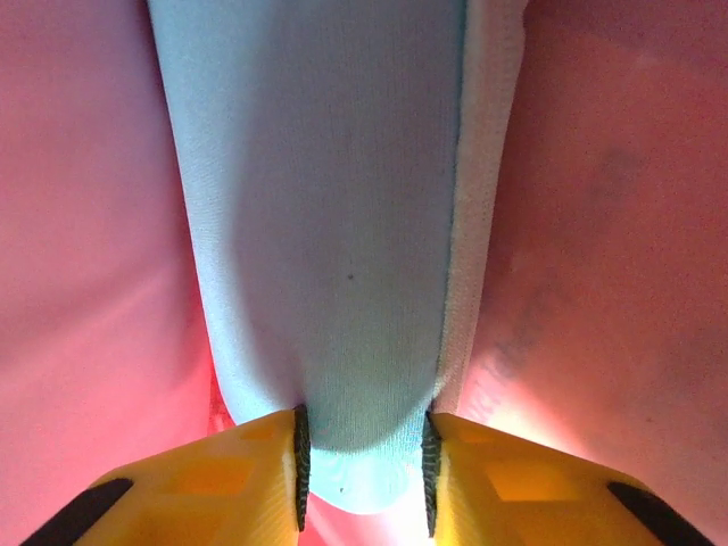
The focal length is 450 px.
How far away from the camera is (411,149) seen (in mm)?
69

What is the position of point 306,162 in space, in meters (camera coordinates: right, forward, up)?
(-0.009, 0.074, 0.018)

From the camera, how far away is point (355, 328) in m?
0.087

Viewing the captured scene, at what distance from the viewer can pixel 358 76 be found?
6.5 centimetres

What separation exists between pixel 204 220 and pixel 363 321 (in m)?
0.039

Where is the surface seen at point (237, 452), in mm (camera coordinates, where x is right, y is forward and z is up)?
(-20, 72, -29)

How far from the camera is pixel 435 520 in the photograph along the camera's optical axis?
86 mm

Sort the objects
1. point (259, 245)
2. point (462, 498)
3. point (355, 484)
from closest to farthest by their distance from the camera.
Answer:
point (462, 498), point (259, 245), point (355, 484)

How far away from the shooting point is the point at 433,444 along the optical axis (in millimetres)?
84

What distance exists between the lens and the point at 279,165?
0.076 meters

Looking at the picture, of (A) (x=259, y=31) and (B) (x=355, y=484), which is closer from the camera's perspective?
(A) (x=259, y=31)

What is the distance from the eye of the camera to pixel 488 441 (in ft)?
0.248

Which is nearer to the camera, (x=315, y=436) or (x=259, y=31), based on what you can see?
(x=259, y=31)

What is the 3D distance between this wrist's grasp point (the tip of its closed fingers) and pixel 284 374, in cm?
2.2

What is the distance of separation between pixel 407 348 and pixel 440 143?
0.039 meters

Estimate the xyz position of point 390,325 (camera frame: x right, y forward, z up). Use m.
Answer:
(0.005, 0.085, -0.010)

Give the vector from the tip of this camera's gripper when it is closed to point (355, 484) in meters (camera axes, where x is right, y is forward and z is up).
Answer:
(-0.003, 0.013, -0.017)

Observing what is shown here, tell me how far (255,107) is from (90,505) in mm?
62

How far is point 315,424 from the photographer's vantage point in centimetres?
10.2

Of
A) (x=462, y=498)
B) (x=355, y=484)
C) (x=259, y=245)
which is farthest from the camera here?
(x=355, y=484)

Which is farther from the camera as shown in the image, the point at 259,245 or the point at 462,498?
the point at 259,245

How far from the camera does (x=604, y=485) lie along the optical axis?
63mm

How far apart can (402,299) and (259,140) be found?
0.038 metres

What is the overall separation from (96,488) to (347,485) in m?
0.061

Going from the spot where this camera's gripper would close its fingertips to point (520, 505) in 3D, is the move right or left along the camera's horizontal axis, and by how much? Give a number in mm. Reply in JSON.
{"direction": "right", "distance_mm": 20}
